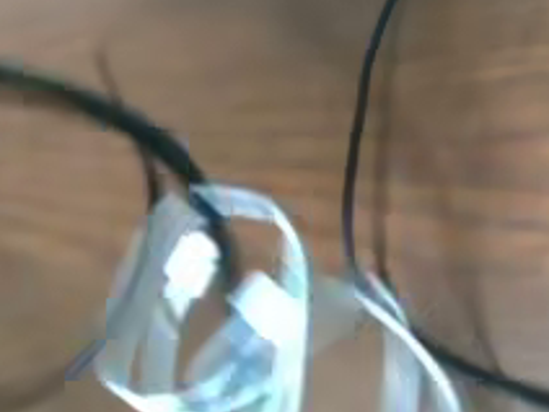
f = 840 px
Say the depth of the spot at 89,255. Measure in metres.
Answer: 0.470 metres
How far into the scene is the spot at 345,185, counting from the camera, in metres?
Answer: 0.376 metres
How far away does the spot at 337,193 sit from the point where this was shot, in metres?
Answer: 0.378 metres
